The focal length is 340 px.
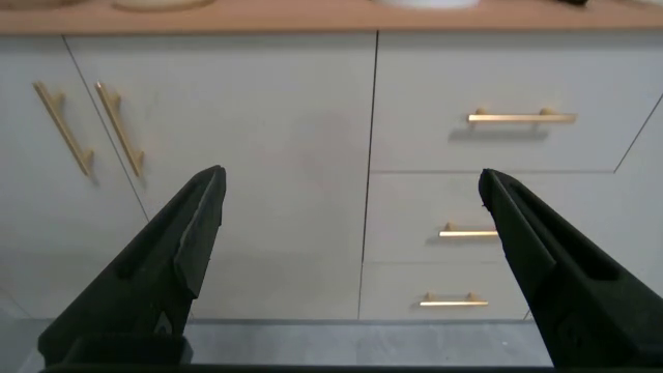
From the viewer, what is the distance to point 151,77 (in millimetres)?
407

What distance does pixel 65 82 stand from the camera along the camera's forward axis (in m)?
0.411

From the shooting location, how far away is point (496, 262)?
2.051ft

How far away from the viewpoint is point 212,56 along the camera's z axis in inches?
15.38

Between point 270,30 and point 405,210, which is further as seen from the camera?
point 405,210

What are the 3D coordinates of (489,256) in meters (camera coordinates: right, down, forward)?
(0.293, 0.129, 0.614)

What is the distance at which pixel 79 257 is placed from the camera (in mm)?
625

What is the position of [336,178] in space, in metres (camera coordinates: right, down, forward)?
(0.010, -0.011, 0.503)

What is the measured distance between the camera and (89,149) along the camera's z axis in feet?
1.556

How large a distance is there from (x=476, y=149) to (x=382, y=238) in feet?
0.701

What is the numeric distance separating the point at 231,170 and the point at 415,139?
267 mm

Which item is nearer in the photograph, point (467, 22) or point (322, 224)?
point (467, 22)

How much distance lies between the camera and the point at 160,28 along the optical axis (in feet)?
1.181

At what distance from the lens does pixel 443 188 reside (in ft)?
1.686

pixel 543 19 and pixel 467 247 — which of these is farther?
pixel 467 247

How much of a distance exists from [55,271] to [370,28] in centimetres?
73.0

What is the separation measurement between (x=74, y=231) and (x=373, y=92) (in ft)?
1.828

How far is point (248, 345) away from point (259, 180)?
56.6cm

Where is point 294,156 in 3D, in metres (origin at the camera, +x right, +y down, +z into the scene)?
(-0.049, -0.041, 0.479)

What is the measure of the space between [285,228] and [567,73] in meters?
0.449

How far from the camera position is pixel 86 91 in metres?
0.419
